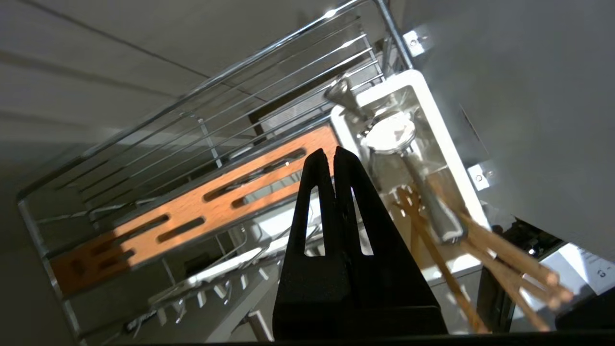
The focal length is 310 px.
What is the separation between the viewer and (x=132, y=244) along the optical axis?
0.266 metres
